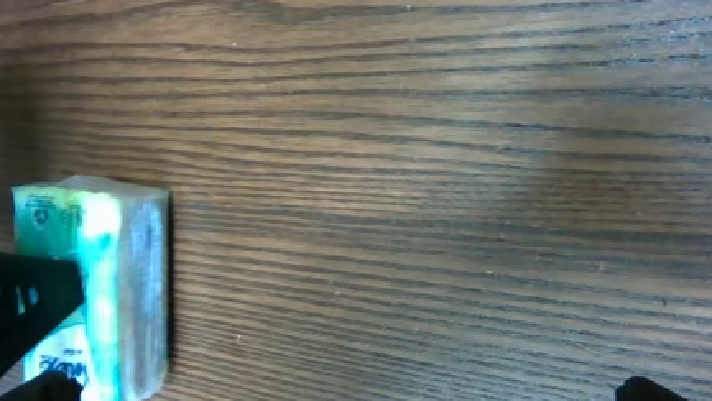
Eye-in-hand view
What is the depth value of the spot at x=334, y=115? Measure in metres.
0.16 metres.
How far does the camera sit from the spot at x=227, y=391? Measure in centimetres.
I'd estimate 19 centimetres.
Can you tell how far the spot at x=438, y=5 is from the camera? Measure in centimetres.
14 centimetres from the camera.
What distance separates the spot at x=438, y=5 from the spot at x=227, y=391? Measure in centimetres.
They're about 15 centimetres apart.
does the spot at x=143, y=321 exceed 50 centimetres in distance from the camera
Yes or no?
No.
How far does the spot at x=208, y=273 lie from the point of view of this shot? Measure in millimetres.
Estimated at 185 millimetres.
